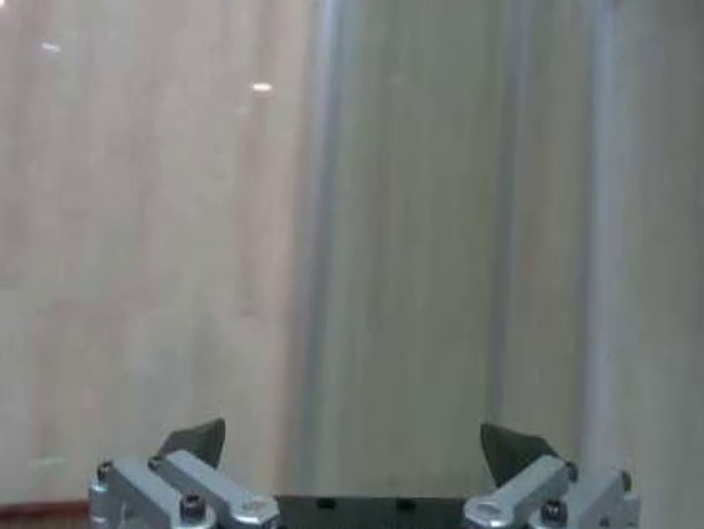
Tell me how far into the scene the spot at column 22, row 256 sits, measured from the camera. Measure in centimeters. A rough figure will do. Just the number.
66

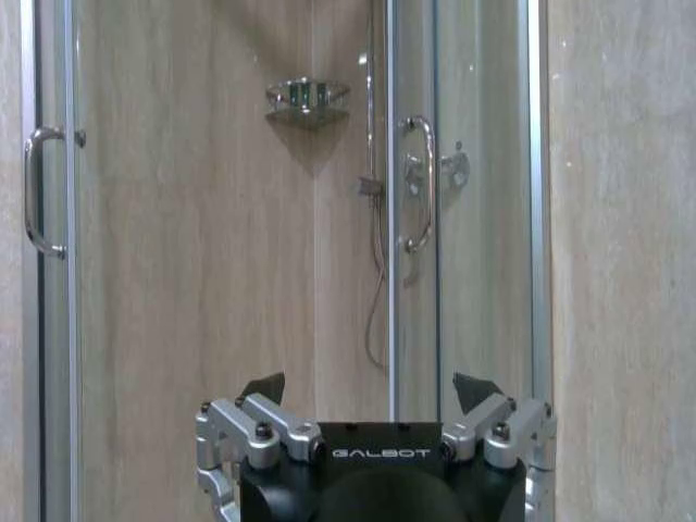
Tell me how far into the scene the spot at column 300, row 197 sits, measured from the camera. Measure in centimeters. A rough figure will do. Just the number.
138

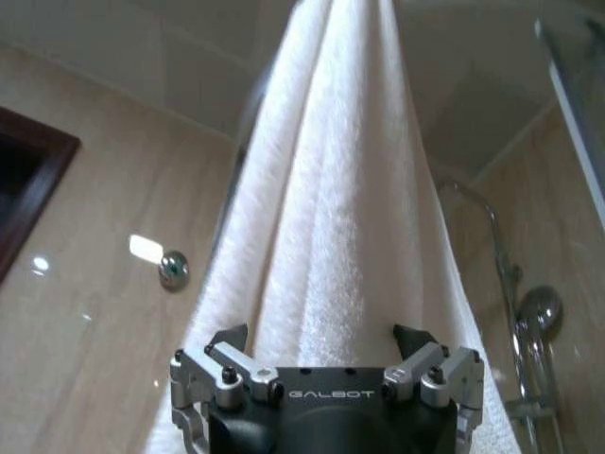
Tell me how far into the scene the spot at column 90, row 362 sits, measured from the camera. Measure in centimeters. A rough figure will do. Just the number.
92

